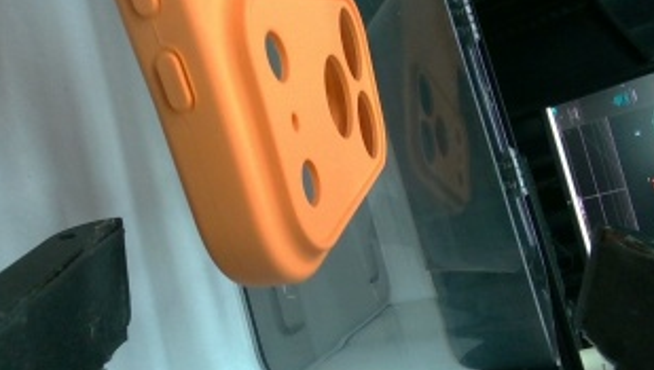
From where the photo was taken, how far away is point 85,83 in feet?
0.439

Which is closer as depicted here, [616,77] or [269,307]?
[269,307]

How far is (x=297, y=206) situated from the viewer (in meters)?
0.069

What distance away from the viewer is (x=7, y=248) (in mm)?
100

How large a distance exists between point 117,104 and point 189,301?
0.067 metres

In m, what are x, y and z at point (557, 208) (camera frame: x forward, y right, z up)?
(1.501, 0.737, -0.076)

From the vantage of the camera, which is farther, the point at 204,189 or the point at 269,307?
the point at 269,307

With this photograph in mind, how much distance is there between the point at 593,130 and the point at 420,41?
148.7 centimetres

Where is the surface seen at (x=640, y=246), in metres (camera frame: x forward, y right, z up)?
(0.076, 0.051, -0.010)

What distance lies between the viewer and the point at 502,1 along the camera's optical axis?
1.717 meters

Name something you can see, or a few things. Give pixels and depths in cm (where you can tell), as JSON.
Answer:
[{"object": "box", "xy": [430, 294]}, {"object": "lit screen", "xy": [638, 172], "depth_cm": 139.1}]

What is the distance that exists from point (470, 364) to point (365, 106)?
9.4cm

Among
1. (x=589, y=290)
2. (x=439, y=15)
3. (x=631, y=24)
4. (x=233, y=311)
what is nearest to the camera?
(x=589, y=290)

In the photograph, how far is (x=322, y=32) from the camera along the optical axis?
3.31 inches

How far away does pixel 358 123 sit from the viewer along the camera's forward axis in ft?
0.338

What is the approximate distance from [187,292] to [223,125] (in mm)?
101

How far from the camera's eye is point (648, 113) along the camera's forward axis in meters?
1.355

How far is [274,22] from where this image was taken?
69 mm
